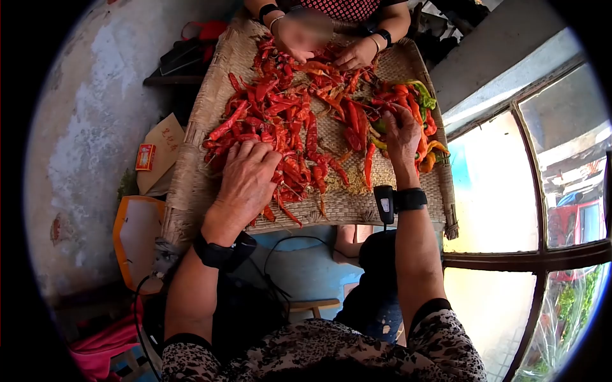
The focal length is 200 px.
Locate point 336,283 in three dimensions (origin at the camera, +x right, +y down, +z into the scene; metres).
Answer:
(0.062, 0.364, 0.755)

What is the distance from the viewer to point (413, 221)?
0.303 m

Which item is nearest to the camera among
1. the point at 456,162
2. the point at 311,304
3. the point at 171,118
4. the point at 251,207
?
the point at 251,207

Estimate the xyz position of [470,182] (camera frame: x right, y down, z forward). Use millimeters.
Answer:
(739, -62, 768)

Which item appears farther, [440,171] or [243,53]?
[440,171]

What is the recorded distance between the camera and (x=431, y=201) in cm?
46.5

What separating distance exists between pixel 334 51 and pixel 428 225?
51.7 cm

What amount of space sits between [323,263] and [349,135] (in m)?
0.530

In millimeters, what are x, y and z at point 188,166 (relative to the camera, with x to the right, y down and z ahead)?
(-211, -47, 255)

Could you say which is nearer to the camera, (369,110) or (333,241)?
(369,110)

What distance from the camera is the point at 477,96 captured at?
0.519 metres

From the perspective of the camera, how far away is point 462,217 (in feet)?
2.632

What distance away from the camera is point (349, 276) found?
76.2 cm

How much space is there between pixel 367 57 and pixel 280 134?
0.323 metres

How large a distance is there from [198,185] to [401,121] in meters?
0.385

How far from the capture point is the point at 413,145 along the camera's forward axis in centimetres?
30.8

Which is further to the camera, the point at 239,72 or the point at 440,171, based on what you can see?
the point at 440,171

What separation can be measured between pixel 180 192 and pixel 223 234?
10.8cm

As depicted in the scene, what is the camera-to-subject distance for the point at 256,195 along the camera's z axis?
0.808 feet

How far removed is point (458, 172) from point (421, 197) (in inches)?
31.69

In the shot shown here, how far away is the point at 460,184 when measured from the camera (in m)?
0.836

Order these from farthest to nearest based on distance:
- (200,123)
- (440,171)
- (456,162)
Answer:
1. (456,162)
2. (440,171)
3. (200,123)

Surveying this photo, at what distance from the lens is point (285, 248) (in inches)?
28.42
